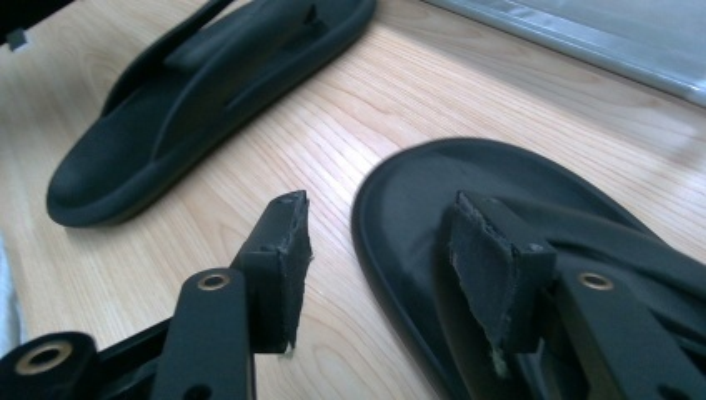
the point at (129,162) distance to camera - 23.4 cm
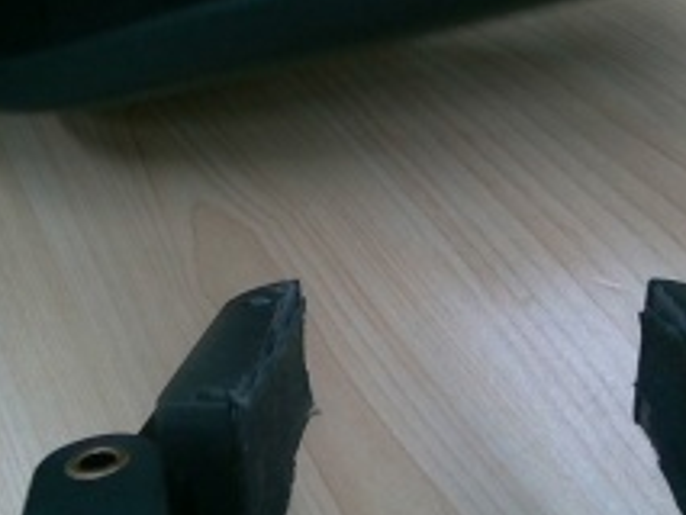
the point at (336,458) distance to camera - 17.7 cm
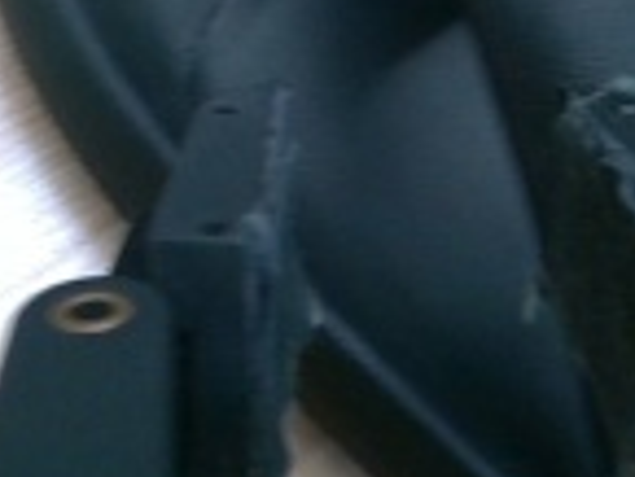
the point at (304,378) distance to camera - 14.6 cm
